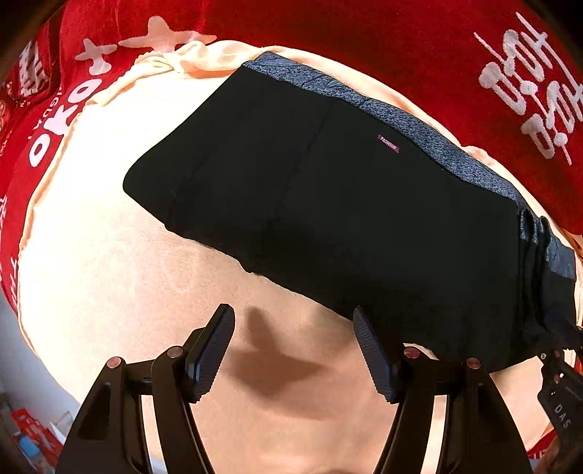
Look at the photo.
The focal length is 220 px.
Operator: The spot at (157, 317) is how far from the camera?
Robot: 0.138 m
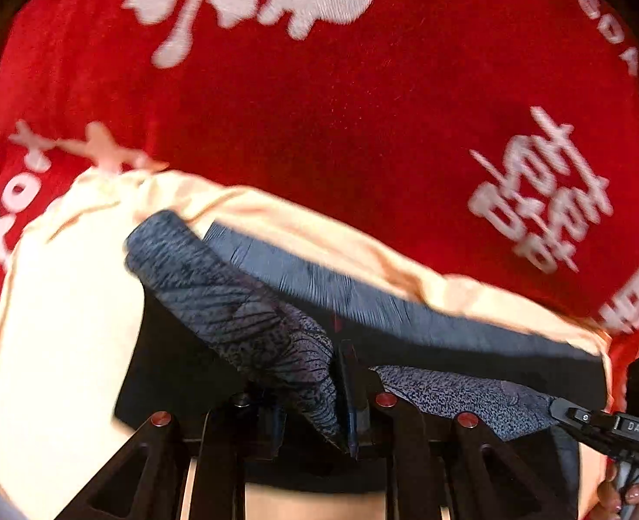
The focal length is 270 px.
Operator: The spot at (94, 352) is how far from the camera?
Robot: 0.140 m
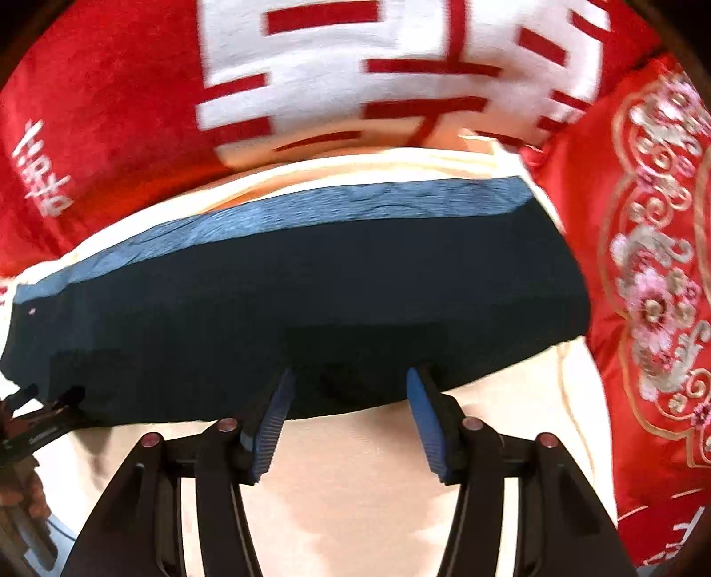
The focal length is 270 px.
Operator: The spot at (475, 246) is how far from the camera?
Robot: 0.185 m
